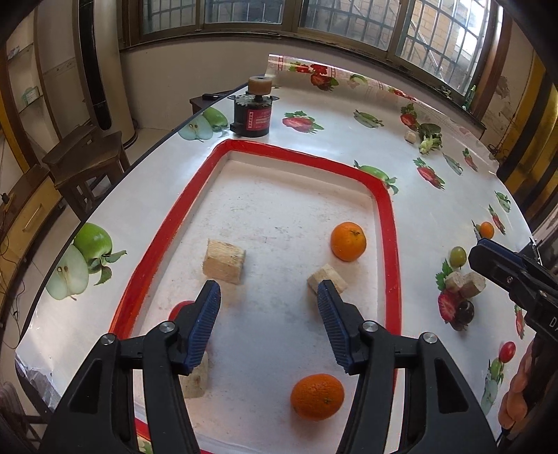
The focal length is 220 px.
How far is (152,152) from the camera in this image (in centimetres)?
23.3

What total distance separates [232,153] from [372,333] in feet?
0.812

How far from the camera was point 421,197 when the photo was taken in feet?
0.908

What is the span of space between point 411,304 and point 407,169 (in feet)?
0.831

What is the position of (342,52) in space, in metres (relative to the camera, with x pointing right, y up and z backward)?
(0.425, 1.007, -0.860)

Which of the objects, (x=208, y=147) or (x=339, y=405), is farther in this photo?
(x=208, y=147)

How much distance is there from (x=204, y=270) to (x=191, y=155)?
17.0 cm

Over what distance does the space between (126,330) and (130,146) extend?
6.431 feet

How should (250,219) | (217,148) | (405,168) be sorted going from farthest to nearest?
(405,168)
(217,148)
(250,219)

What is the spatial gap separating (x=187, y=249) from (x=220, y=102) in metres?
0.276

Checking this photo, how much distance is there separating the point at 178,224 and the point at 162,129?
76.49 inches

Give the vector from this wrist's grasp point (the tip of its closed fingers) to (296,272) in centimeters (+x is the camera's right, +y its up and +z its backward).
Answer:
(2.6, -0.3, -5.5)

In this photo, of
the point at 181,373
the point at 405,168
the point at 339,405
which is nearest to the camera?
the point at 181,373

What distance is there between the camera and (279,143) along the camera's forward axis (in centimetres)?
30.6

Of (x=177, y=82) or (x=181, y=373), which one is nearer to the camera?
(x=181, y=373)

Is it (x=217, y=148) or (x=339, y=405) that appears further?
(x=217, y=148)

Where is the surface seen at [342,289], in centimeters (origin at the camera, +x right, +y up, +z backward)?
(5.8, -4.7, -15.6)

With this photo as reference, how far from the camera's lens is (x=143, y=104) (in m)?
1.447

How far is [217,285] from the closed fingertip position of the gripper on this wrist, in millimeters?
32

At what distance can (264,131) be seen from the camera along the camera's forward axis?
1.018 feet

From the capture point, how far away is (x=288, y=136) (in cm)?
32.2

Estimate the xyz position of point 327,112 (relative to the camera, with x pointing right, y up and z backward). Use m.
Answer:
(0.129, 0.250, -0.402)

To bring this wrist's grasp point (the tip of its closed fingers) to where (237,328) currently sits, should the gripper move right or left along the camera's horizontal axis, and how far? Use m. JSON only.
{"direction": "left", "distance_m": 0.023}

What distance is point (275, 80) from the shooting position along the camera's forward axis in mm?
467

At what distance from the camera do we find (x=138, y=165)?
0.716 ft

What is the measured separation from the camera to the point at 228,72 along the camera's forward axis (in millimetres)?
1143

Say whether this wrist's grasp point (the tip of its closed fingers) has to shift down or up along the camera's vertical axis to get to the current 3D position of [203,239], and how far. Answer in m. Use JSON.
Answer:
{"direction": "up", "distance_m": 0.025}
